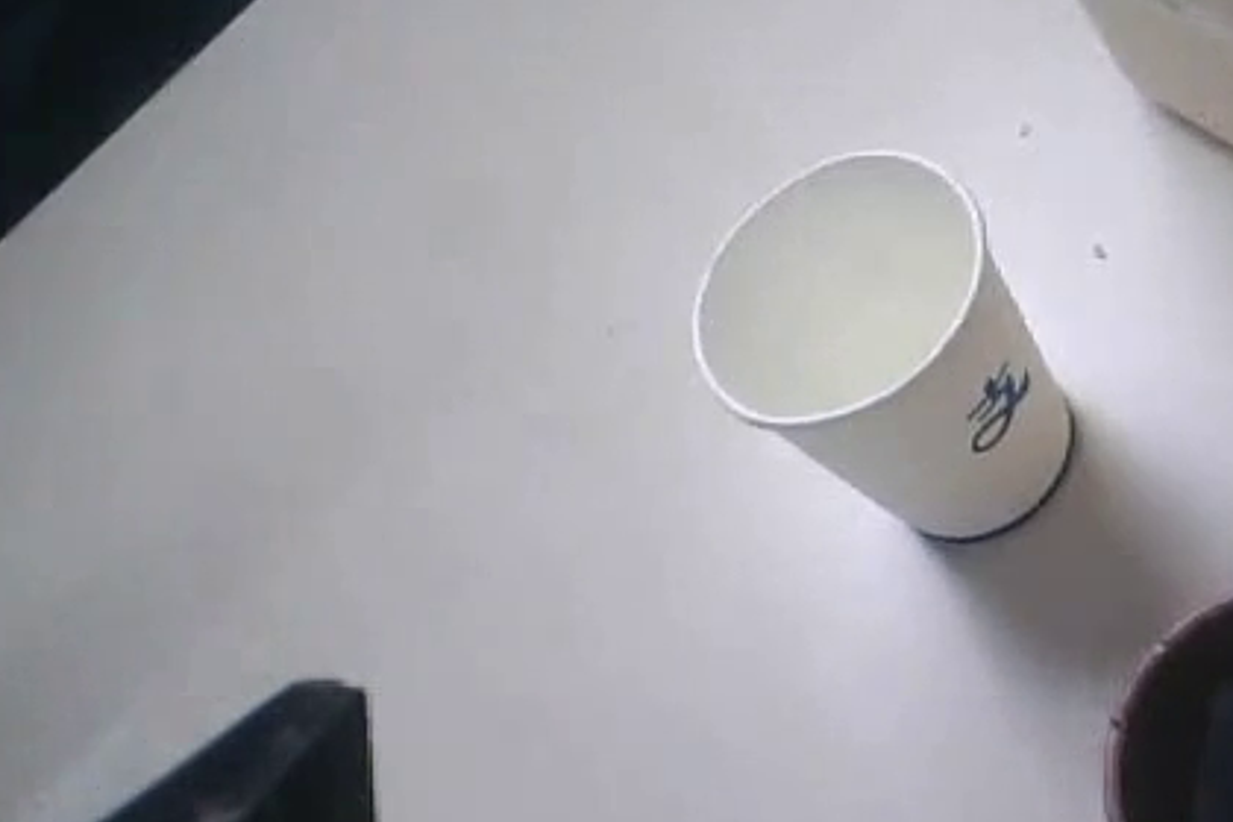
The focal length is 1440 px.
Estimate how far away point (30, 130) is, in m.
0.84
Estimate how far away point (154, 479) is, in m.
0.58
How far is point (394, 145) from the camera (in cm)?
62.0
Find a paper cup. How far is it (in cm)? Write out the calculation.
Position in the image: (858, 330)
Edge pixels: (793, 184), (952, 537)
Span in the image = √((952 − 793)² + (537 − 184)²) = 387 px
True span ≈ 9.6 cm
Distance = focal length × true span / span in the image = 1440 × 9.6 / 387 = 35.7 cm
